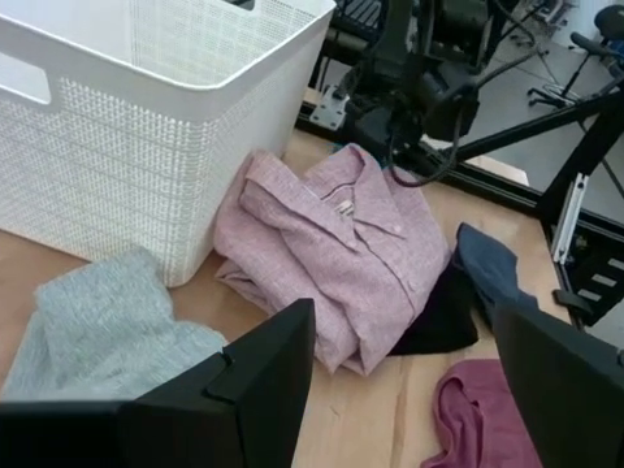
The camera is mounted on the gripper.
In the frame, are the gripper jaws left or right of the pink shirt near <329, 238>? right
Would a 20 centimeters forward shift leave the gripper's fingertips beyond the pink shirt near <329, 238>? No
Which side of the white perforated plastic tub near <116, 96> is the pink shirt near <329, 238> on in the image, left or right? right
